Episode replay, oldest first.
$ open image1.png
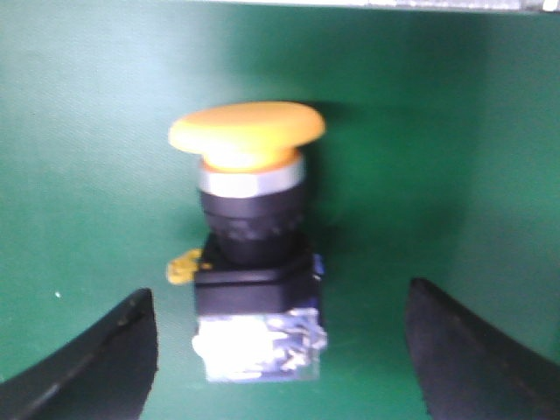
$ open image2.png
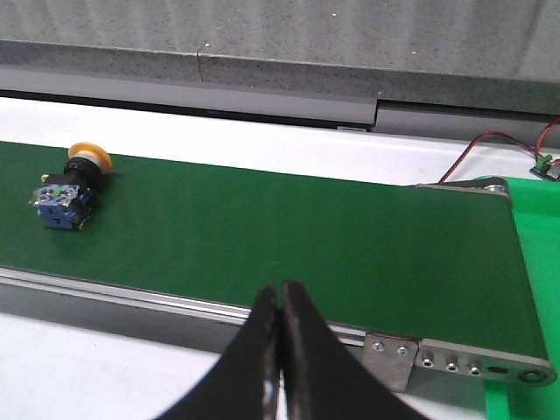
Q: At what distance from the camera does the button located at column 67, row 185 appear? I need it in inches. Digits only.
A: 14.1
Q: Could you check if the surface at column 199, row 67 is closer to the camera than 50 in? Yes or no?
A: yes
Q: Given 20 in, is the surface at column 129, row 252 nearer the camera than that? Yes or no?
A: yes
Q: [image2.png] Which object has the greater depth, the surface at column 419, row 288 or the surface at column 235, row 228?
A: surface at column 235, row 228
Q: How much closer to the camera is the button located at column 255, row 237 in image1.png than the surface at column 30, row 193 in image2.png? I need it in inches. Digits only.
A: 11.0
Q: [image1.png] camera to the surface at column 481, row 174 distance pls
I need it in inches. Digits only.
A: 5.4
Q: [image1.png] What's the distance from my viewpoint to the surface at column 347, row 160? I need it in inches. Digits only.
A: 5.4
